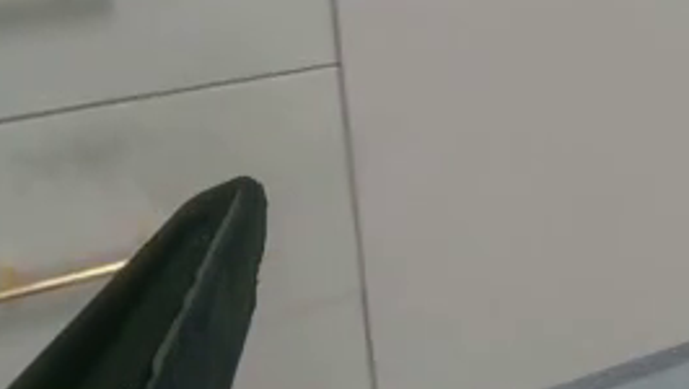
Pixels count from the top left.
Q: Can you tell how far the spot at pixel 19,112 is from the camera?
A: 57.8 centimeters
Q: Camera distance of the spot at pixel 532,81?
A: 67.1 centimeters
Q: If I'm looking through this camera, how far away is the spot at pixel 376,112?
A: 64.9 centimeters
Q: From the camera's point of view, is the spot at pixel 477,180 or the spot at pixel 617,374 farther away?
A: The spot at pixel 617,374
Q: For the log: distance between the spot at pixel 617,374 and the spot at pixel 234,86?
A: 66.0 centimeters
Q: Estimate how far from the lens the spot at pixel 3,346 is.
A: 67.2 centimeters
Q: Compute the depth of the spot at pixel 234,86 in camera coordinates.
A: 60.7 centimeters
